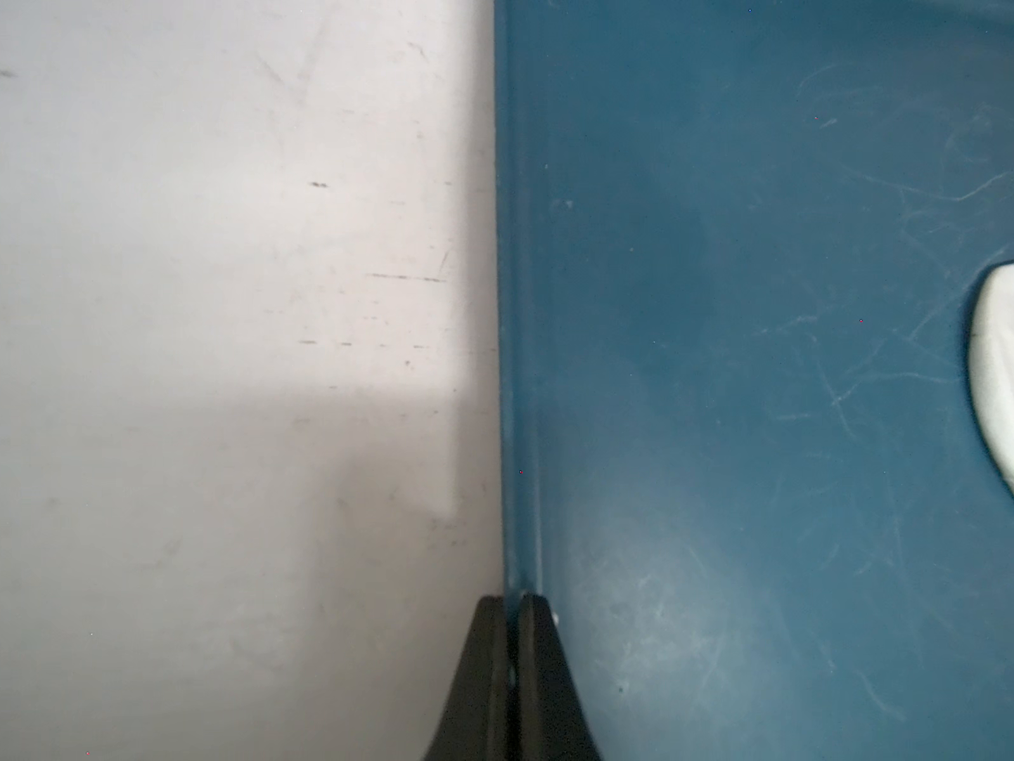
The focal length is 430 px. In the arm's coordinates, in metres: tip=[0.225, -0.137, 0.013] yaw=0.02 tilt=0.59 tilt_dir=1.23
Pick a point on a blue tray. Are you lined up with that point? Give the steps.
Blue tray: pixel (775, 175)
Going straight down, the gripper lands at: (520, 612)
Gap right in the picture ≈ 0.071 m
Gap up in the picture ≈ 0.101 m
Picture right, in the arm's axes = (cos(yaw), sin(yaw)) = (cos(0.02), sin(0.02)) = (1.000, 0.020)
Picture up, in the arm's axes = (-sin(yaw), cos(yaw)) = (-0.020, 1.000)
Move = gap right × picture right + gap up × picture up = 0.071 × (1.000, 0.020) + 0.101 × (-0.020, 1.000) = (0.069, 0.102) m
New position = tip + move = (0.225, -0.137) + (0.069, 0.102) = (0.294, -0.035) m
Length of the move = √(0.069² + 0.102²) = 0.123 m
Lined up (within 0.02 m)? 0.123 ≥ 0.02, so no
